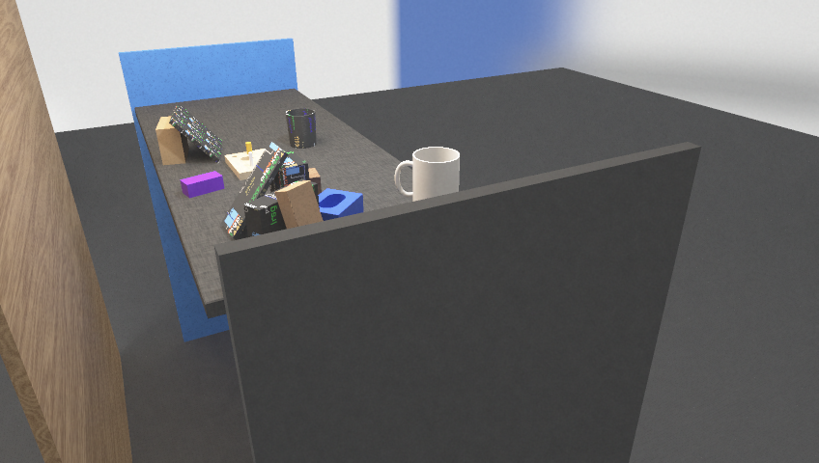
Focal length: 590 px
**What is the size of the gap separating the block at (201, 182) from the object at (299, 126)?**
about 27.3cm

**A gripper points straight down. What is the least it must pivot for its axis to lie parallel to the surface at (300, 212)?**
about 17°

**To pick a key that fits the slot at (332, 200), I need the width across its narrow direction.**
about 3.7cm

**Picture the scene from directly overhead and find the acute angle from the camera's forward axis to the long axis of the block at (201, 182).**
about 50°

